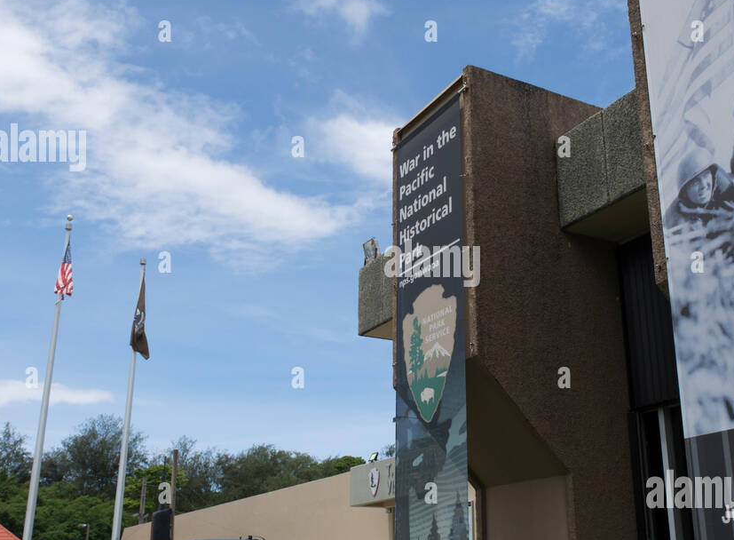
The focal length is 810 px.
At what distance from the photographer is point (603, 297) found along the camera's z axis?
14826 millimetres

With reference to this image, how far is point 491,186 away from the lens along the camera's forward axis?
46.9ft

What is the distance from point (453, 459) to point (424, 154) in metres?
5.96

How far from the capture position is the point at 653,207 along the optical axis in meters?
10.6

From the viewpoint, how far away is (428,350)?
46.1ft

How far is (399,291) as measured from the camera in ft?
50.6

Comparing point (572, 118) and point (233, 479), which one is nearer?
point (572, 118)

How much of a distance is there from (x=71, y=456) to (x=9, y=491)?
15.3 metres

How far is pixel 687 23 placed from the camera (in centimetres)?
1033

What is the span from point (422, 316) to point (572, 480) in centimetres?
385

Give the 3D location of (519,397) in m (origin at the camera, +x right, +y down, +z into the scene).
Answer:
(2.55, 2.13, 13.23)

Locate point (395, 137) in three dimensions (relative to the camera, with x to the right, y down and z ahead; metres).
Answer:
(0.61, -2.77, 16.99)

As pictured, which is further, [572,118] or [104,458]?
[104,458]

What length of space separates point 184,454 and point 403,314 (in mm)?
64079

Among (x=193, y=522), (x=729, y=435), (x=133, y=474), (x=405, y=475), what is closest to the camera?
(x=729, y=435)

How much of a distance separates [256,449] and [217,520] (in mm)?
32215

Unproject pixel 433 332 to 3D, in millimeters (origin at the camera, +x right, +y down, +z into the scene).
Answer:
(1171, 1095, 13995)

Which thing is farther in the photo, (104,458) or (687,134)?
(104,458)

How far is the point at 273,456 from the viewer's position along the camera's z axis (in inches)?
2902

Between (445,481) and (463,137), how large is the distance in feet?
20.0

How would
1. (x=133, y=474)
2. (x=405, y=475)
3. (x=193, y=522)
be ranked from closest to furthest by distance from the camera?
(x=405, y=475) < (x=193, y=522) < (x=133, y=474)

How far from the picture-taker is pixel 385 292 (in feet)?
63.7

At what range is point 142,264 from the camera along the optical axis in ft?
69.6
